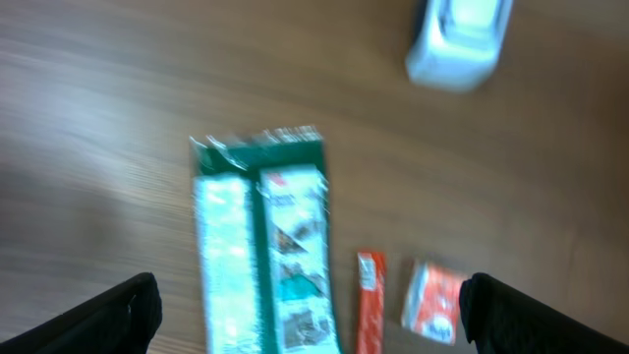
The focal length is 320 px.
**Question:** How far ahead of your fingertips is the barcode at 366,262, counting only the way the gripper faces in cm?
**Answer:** 21.2 centimeters

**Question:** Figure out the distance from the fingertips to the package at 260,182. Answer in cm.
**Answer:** 26.2 centimeters

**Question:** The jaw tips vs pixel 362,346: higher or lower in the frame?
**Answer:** higher

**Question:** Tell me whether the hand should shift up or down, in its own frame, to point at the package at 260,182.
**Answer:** down

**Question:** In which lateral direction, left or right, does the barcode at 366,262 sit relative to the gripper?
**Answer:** right

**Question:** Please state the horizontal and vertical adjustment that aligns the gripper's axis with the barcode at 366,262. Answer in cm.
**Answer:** 5.8 centimeters to the right, 17.2 centimeters down

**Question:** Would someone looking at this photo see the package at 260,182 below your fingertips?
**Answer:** no

